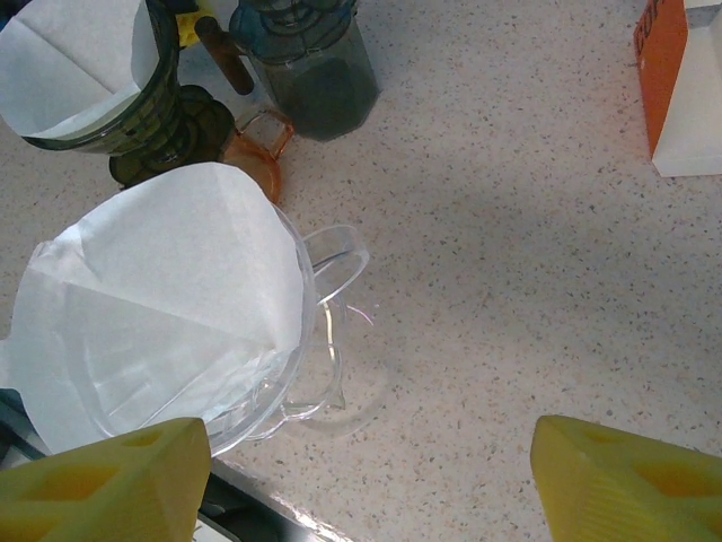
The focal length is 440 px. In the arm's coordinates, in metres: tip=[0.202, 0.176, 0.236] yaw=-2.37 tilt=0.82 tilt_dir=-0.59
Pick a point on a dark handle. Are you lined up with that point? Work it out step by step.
Dark handle: pixel (217, 40)
Spot straight below the gripper: (442, 433)
Error right in the picture ≈ -0.145 m
Error up in the picture ≈ 0.285 m
Picture right, in the arm's axes = (cos(yaw), sin(yaw)) = (cos(-2.37), sin(-2.37)) = (-0.717, -0.697)
Picture up, in the arm's axes = (-sin(yaw), cos(yaw)) = (0.697, -0.717)
Move = error right × picture right + error up × picture up = -0.145 × (-0.717, -0.697) + 0.285 × (0.697, -0.717) = (0.303, -0.103) m
Target = tip + move = (0.202, 0.176) + (0.303, -0.103) = (0.505, 0.073) m
Distance to move = √(0.303² + (-0.103)²) = 0.320 m
Lined up (within 0.02 m)? 0.320 ≥ 0.02, so no
